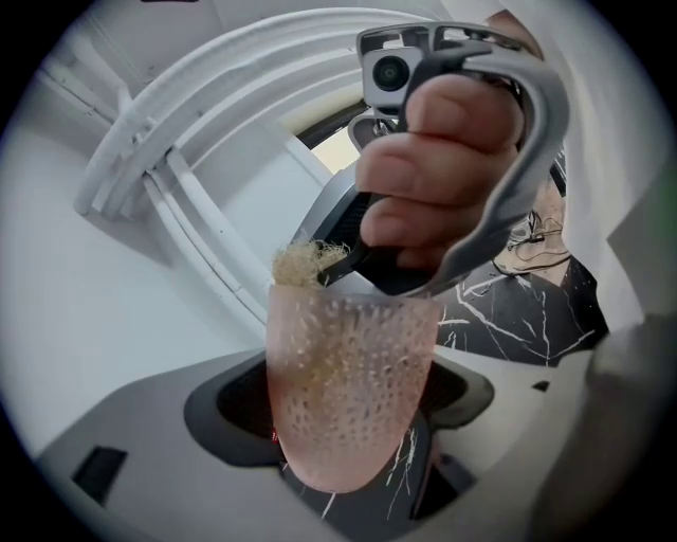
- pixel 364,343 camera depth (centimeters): 7
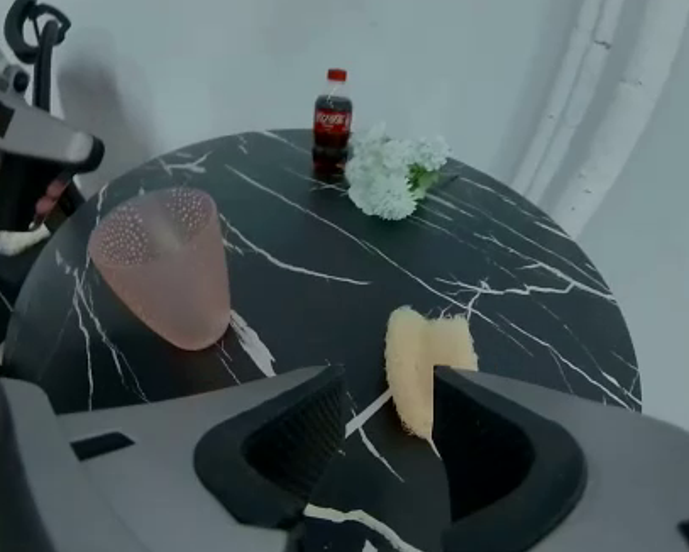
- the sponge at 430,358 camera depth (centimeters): 17
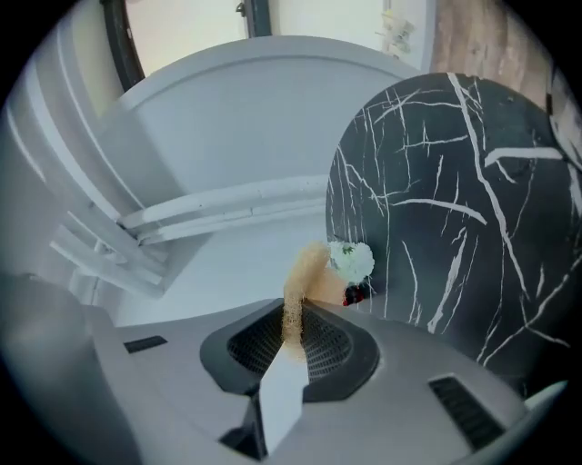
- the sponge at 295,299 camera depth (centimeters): 10
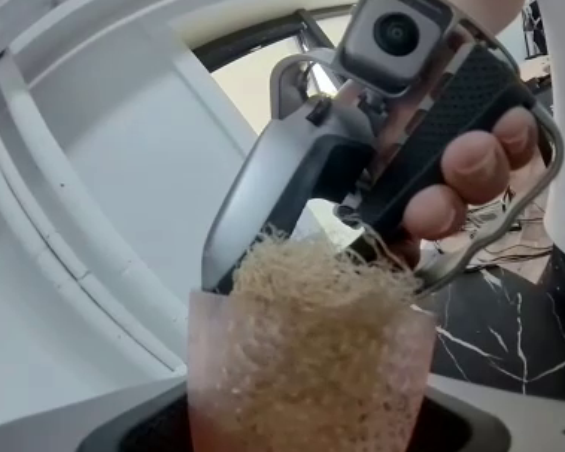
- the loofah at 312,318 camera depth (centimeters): 6
